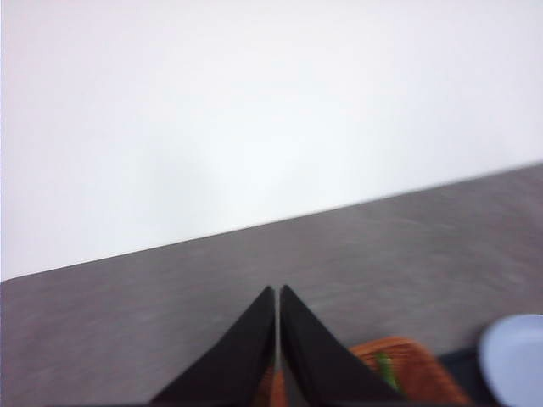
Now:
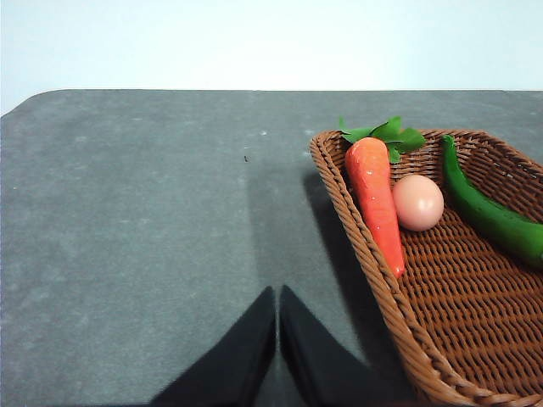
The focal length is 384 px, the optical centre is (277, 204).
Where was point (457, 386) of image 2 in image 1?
out of view
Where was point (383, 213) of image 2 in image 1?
out of view
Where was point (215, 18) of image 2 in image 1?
[135, 196]
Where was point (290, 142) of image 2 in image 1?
hidden
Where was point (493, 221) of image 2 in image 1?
out of view
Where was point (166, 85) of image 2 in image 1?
[97, 257]
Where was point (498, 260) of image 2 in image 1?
out of view
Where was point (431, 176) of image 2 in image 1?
hidden
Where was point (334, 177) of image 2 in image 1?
out of view
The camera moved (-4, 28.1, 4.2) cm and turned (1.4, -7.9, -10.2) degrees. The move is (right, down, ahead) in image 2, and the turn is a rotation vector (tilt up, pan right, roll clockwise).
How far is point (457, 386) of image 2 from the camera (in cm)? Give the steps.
Match in image 1: out of view, so can't triangulate
Estimated depth ~ 16.1 cm
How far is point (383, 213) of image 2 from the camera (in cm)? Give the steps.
Match in image 1: out of view, so can't triangulate
Estimated depth ~ 30.9 cm
